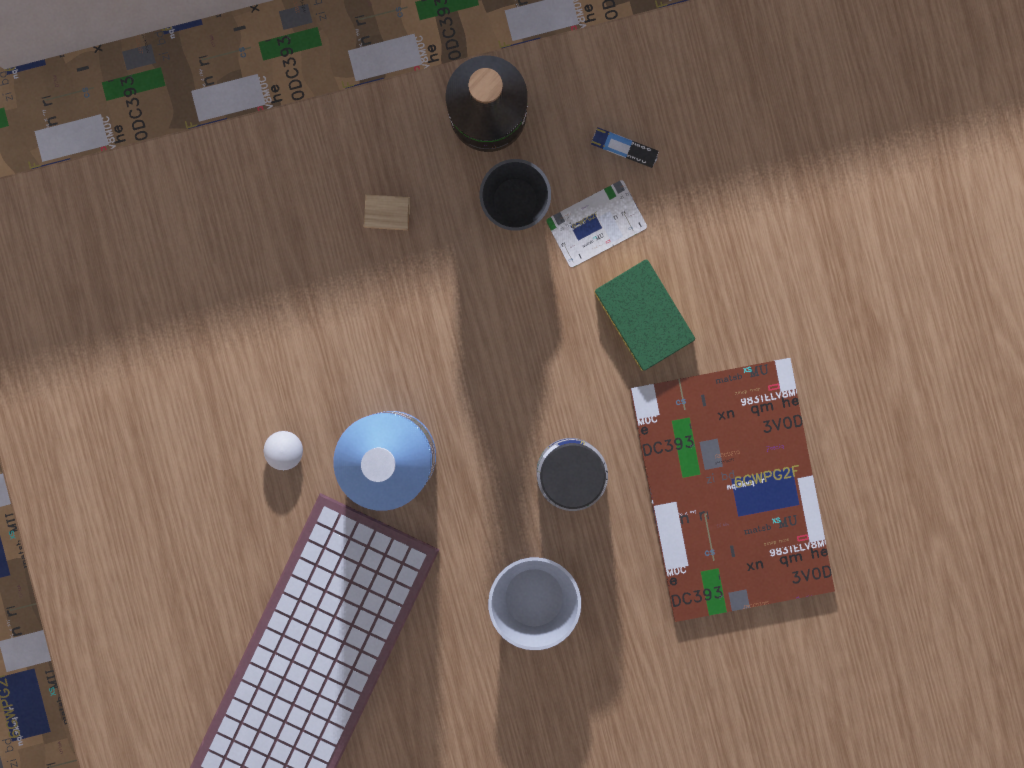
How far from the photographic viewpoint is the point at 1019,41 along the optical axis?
3.025m

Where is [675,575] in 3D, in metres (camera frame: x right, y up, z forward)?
(0.160, -0.188, 3.013)

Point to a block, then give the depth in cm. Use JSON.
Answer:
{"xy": [386, 212], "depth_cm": 300.8}

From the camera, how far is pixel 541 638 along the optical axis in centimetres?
297.4

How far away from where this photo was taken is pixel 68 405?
3026mm

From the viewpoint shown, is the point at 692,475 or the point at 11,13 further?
the point at 11,13

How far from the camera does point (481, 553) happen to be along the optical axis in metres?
3.027

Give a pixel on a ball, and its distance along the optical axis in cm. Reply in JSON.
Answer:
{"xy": [283, 450], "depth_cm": 298.8}

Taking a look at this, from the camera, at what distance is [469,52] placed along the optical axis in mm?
3846

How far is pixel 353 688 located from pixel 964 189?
0.776 m

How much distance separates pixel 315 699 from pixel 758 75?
0.752m

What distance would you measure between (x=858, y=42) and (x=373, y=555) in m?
0.694

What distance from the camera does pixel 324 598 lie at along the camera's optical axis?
3.010m

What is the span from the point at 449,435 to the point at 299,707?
30.5 cm

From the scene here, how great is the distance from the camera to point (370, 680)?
3.013 meters

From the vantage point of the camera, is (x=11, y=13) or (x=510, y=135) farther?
(x=11, y=13)

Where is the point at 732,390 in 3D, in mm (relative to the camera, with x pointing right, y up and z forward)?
(216, -6, 3013)

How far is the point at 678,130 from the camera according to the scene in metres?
3.025
